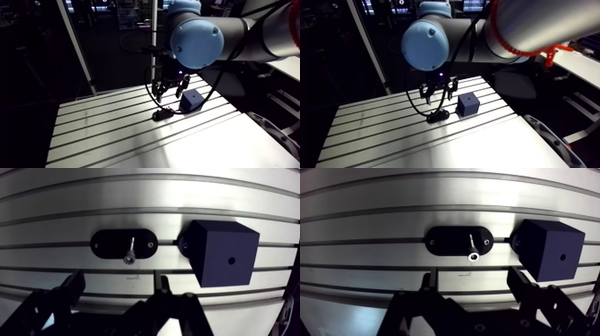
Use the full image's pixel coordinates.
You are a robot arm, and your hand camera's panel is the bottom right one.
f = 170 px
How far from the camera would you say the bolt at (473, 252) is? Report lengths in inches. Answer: 8.4in
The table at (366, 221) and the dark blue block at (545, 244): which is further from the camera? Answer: the table
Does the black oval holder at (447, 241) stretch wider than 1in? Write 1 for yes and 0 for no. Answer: 1
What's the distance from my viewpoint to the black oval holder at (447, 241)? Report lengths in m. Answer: 0.249m
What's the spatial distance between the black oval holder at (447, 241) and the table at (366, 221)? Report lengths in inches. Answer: 5.3in
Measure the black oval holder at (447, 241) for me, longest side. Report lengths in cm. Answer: 10.4cm
